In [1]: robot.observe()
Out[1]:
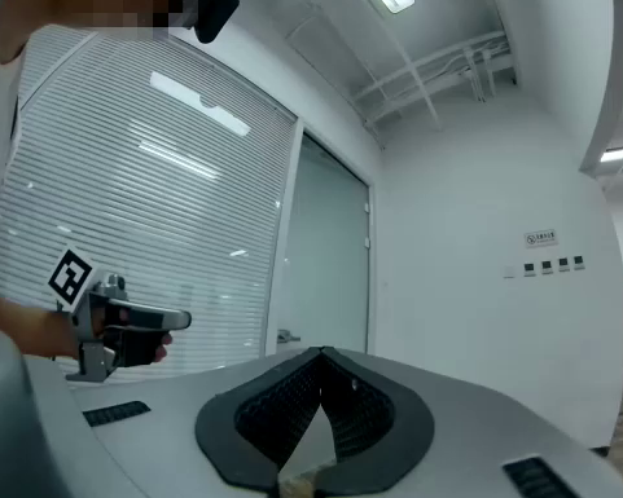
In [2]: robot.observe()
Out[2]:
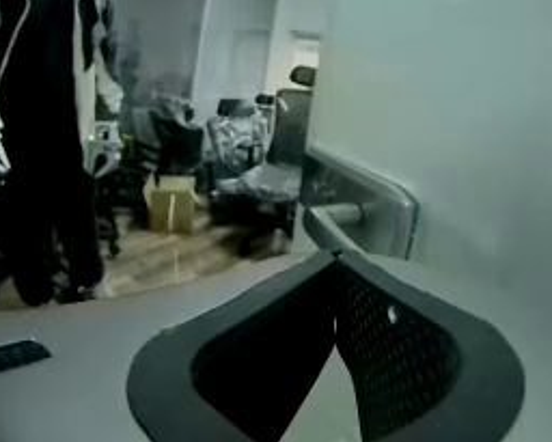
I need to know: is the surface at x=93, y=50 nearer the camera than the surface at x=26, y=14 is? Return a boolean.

false

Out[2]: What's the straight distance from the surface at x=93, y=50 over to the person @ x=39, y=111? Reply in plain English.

I get 21 centimeters.

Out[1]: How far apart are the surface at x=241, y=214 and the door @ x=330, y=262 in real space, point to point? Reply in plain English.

Straight line: 74 centimeters.

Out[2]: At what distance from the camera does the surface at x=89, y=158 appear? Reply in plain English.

It's 88 centimeters away.

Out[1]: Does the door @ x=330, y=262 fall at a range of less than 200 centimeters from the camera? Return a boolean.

true

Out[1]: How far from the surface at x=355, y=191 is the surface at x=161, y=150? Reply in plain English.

Around 150 centimeters, point to point.

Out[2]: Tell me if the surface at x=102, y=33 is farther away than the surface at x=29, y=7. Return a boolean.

true

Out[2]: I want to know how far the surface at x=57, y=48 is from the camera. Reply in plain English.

The depth is 68 centimeters.

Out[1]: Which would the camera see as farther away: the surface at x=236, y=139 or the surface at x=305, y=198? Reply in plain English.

The surface at x=305, y=198 is farther.

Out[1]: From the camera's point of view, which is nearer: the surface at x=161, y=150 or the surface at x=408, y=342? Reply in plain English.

The surface at x=161, y=150, it seems.

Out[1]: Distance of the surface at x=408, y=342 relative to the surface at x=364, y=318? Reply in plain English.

Looks like 43 centimeters.

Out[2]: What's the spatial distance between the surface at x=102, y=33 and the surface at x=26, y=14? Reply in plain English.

20 centimeters

